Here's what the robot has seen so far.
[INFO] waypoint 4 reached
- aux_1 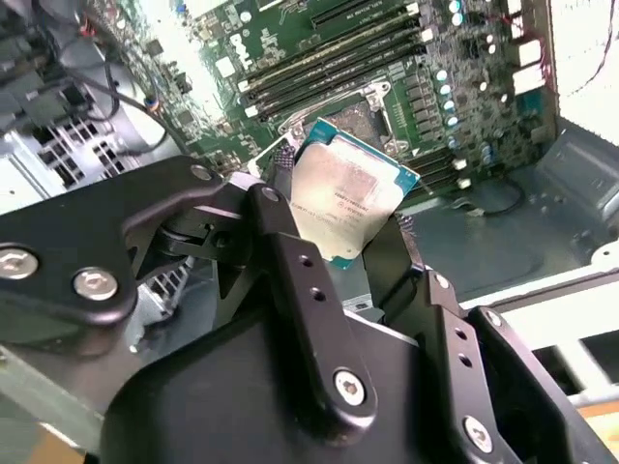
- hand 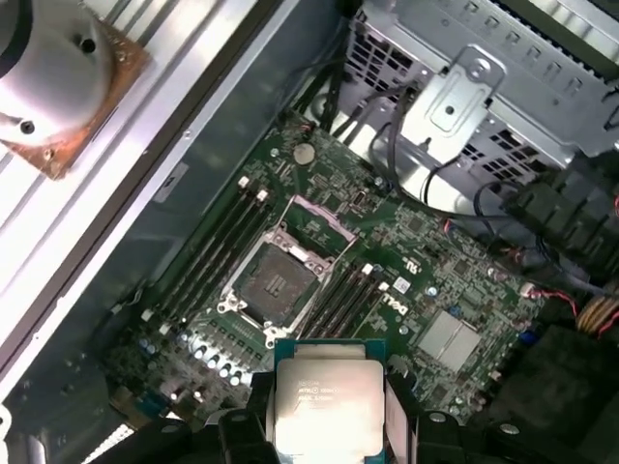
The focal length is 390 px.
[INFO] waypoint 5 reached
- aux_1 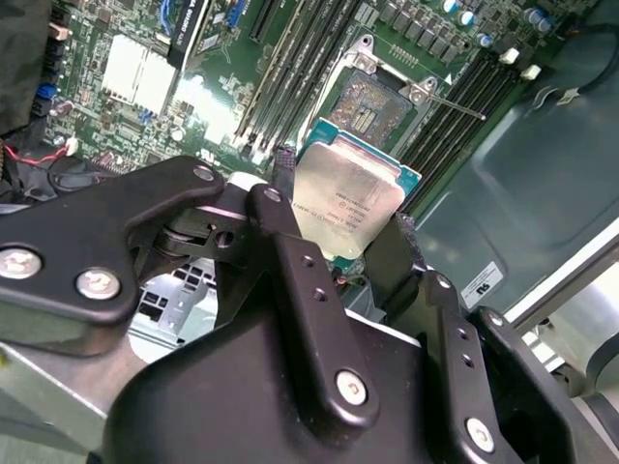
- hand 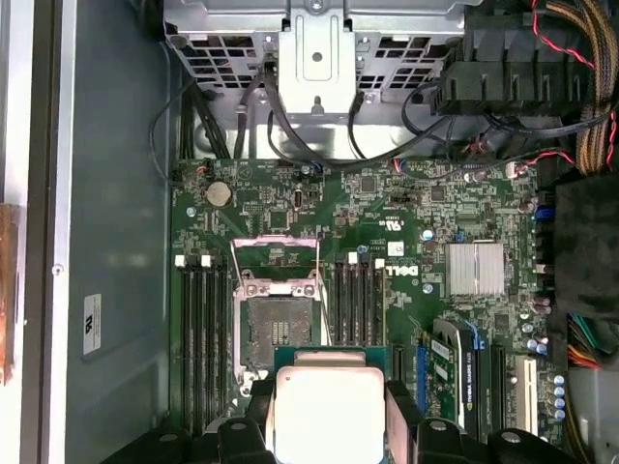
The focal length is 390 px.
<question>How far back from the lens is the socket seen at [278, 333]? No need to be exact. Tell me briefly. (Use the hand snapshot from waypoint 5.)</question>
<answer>About 311 mm.</answer>
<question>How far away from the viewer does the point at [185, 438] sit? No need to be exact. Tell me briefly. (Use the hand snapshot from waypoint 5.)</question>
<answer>101 mm or so.</answer>
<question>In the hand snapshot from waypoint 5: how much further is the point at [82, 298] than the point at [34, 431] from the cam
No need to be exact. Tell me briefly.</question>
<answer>By about 33 mm.</answer>
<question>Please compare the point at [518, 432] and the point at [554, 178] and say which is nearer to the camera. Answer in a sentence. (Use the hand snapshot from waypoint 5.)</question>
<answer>It looks like the point at [518, 432] is nearer.</answer>
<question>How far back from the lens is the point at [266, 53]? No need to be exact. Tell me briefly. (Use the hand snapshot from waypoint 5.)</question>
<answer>Looks like 267 mm.</answer>
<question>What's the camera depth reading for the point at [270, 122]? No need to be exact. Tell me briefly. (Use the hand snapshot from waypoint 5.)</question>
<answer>Depth: 330 mm.</answer>
